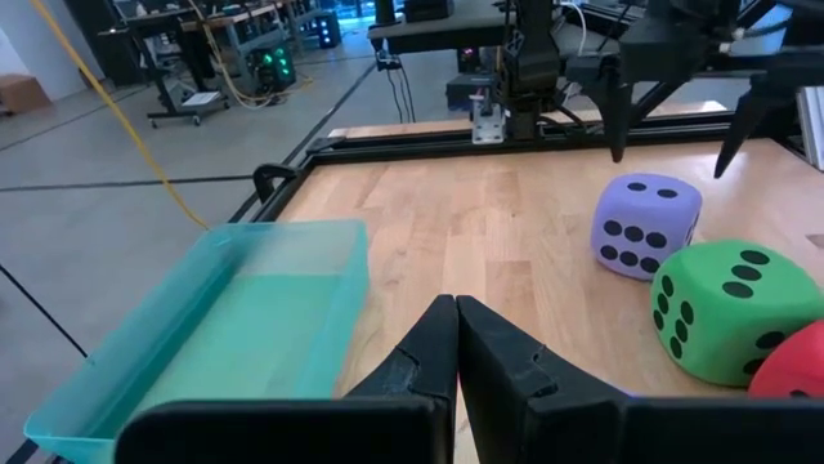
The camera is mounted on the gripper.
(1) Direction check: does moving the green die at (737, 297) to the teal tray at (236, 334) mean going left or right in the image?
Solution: Left
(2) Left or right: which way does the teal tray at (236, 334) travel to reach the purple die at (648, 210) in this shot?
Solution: Right
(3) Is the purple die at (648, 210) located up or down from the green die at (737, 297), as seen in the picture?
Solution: Up
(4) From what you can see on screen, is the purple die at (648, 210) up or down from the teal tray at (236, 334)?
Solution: Up
